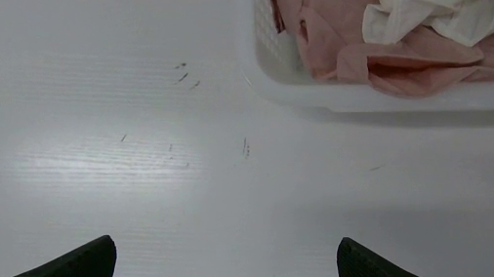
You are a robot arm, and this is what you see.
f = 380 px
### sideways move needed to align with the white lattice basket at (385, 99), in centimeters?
Right by 9.8 centimeters.

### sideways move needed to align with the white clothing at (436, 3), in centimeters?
Right by 13.9 centimeters.

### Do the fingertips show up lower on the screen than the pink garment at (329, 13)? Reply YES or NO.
YES.

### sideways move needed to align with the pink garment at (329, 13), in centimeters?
Right by 6.8 centimeters.

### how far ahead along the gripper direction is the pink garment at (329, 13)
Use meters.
0.194 meters.

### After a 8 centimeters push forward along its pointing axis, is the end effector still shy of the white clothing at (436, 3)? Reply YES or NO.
YES.

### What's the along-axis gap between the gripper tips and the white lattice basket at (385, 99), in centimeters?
12.3 centimeters.

